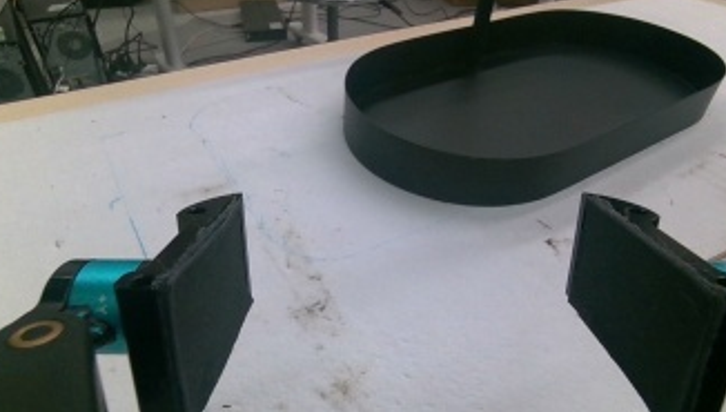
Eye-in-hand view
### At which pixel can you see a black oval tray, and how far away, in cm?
x=475, y=170, 23.9 cm

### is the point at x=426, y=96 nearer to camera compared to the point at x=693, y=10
yes

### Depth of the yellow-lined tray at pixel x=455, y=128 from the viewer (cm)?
yellow-lined tray not visible

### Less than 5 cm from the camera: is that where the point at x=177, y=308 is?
no

